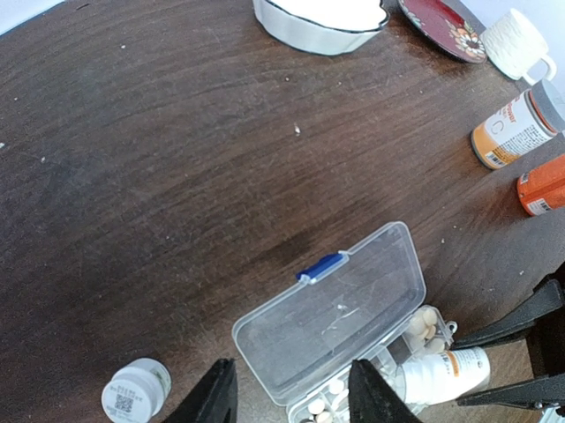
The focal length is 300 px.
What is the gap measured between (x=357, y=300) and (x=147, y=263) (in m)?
0.142

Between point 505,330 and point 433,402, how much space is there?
0.062 metres

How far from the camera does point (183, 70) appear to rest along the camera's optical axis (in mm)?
215

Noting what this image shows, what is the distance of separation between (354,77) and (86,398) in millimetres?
338

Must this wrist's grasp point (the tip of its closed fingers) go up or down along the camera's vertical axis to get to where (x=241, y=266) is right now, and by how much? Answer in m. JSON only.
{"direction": "up", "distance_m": 0.024}

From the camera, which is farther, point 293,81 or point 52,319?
point 293,81

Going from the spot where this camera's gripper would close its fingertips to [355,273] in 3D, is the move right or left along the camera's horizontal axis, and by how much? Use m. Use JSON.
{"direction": "right", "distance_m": 0.044}

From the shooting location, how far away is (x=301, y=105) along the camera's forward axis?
0.760ft

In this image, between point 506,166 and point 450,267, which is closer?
point 450,267

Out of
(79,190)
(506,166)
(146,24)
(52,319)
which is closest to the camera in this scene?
(52,319)

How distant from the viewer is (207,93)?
214 mm

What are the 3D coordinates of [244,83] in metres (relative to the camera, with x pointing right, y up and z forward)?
(-0.038, 0.113, 0.225)

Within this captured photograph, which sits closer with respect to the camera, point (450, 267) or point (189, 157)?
point (189, 157)

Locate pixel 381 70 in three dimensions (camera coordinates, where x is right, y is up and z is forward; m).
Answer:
(0.094, 0.154, 0.271)

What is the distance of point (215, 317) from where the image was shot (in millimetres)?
173

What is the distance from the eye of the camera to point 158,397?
12.1cm

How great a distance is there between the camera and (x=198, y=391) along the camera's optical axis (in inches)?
2.85

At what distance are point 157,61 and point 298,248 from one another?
196mm

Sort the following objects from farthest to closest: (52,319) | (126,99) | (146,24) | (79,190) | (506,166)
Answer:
(506,166), (146,24), (126,99), (79,190), (52,319)

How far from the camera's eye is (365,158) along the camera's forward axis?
232 mm

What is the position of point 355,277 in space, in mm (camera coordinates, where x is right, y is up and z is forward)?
(45, -40, 201)

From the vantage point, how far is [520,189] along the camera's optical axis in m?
0.273

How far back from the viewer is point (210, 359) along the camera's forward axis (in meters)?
0.165

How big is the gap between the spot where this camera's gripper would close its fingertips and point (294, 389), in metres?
0.093

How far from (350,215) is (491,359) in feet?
0.638

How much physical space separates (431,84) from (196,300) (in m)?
0.320

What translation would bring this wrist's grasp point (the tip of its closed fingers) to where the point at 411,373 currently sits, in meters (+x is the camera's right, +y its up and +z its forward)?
(0.069, -0.036, 0.054)
